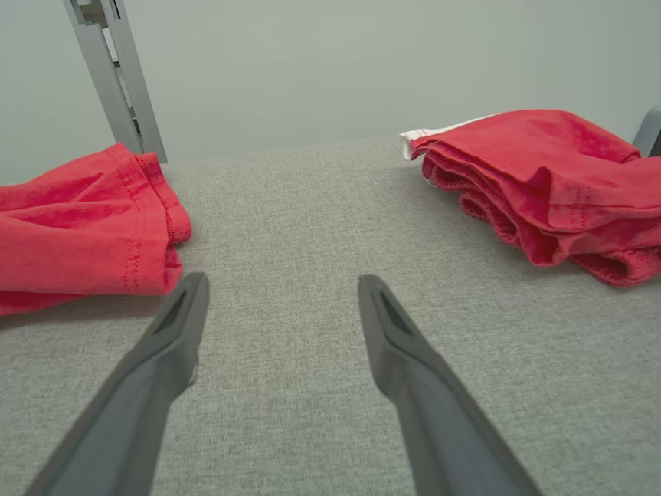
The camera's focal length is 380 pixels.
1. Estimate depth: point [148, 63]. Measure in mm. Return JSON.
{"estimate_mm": 545}
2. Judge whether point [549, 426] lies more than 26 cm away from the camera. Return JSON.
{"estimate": false}
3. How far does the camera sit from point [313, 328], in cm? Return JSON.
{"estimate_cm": 18.6}
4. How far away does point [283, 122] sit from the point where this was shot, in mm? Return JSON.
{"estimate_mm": 652}
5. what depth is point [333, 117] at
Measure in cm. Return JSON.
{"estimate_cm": 67.0}
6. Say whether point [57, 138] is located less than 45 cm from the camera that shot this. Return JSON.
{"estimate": false}
